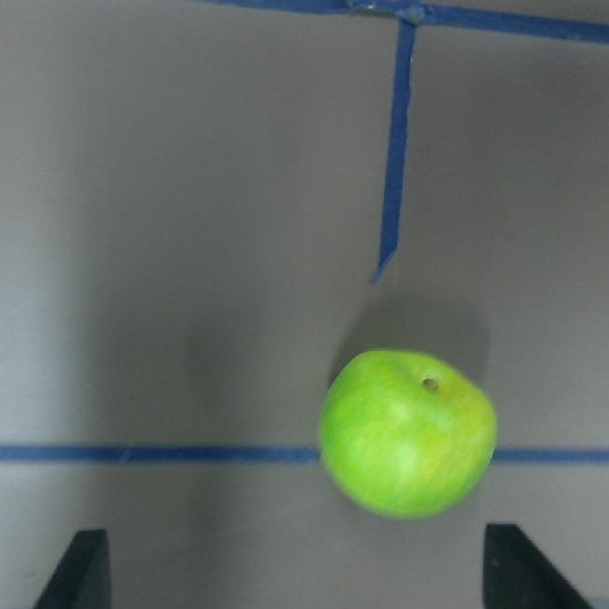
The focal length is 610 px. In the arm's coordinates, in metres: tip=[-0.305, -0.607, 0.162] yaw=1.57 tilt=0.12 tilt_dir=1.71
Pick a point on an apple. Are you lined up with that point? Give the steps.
Apple: pixel (407, 424)
Going straight down, the gripper lands at: (231, 396)
Offset right in the image: about 0.073 m
Offset up in the image: about -0.003 m
Image right, in the arm's axes = (cos(yaw), sin(yaw)) = (cos(1.57), sin(1.57)) = (0.001, 1.000)
Image up, in the arm's axes = (-sin(yaw), cos(yaw)) = (-1.000, 0.001)
Move = offset right * image right + offset up * image up = 0.073 * (0.001, 1.000) + (-0.003) * (-1.000, 0.001) = (0.003, 0.073) m
Goal = tip + move = (-0.305, -0.607) + (0.003, 0.073) = (-0.302, -0.534) m
Length of the move = sqrt(0.003^2 + 0.073^2) = 0.073 m
Lined up (within 0.02 m)? 0.073 >= 0.02, so no
